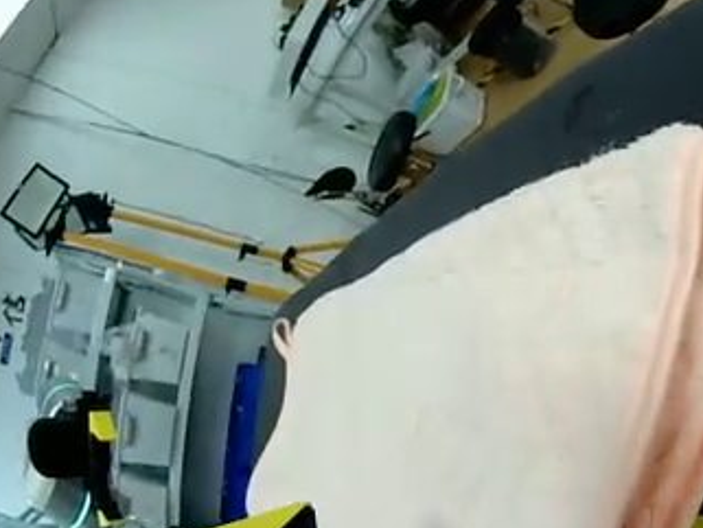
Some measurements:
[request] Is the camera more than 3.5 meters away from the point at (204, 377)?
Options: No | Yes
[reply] No
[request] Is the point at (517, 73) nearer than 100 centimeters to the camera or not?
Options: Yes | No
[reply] No
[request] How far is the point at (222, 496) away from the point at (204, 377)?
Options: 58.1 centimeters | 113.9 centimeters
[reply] 58.1 centimeters
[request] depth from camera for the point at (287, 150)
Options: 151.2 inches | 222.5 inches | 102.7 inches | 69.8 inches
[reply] 102.7 inches
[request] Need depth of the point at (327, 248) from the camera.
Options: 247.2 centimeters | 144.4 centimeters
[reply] 247.2 centimeters
